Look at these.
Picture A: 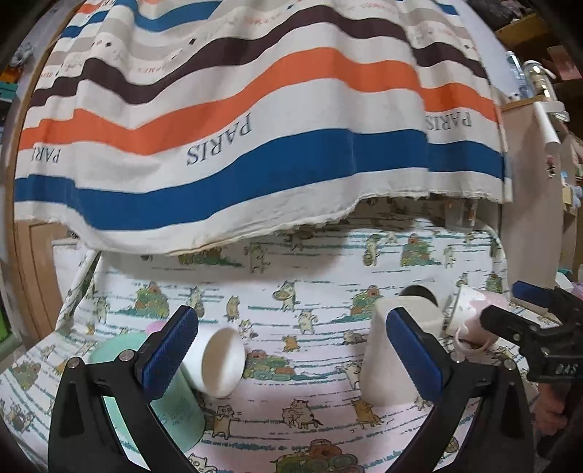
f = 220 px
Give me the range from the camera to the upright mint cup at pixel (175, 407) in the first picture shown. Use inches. Around 4.5 inches.
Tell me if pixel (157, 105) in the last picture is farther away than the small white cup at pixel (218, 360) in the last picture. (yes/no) yes
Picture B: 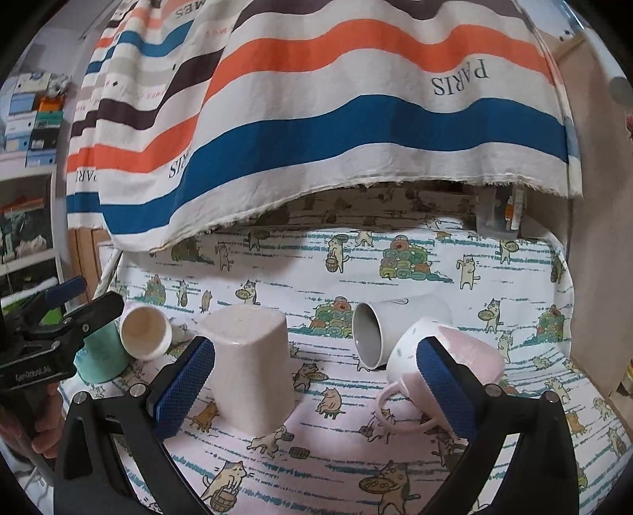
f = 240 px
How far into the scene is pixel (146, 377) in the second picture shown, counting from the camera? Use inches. 8.9 inches.
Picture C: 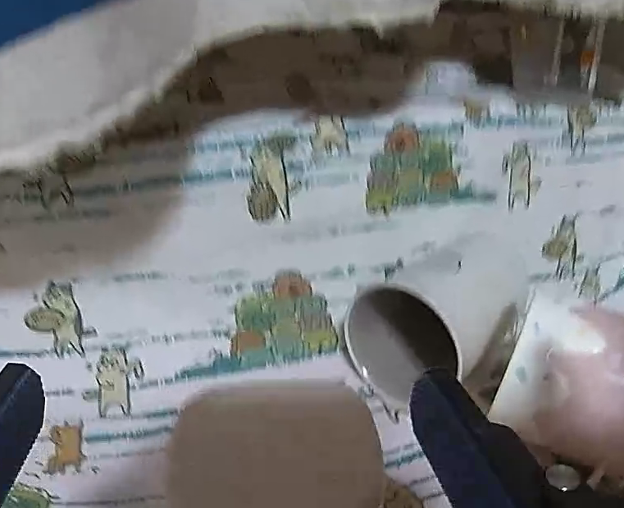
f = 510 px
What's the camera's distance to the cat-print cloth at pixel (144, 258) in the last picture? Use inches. Maybe 11.9 inches.
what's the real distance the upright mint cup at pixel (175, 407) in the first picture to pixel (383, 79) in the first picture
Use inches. Close to 19.5 inches.
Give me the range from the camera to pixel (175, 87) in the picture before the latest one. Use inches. Its depth is about 12.2 inches.
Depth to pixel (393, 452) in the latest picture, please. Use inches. Pixel (393, 452) in the latest picture sits about 10.4 inches away.
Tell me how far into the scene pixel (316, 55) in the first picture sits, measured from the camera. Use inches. The depth is 9.2 inches.
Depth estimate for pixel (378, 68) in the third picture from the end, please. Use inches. Approximately 11.0 inches.
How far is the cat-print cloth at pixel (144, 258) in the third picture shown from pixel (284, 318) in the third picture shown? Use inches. My estimate is 4.1 inches.
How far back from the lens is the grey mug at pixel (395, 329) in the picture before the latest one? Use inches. It's 9.5 inches away.
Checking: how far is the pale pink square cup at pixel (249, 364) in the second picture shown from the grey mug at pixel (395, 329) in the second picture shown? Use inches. I'd say 6.1 inches.
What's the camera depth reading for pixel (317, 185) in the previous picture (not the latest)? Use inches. Depth: 12.4 inches.
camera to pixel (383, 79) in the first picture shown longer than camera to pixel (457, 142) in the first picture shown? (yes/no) no
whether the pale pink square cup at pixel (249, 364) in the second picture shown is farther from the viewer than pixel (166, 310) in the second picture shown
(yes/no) no
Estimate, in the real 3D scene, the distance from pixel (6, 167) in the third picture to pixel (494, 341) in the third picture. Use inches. Best guess: 10.9 inches.
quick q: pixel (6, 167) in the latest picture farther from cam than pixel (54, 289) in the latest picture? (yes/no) no
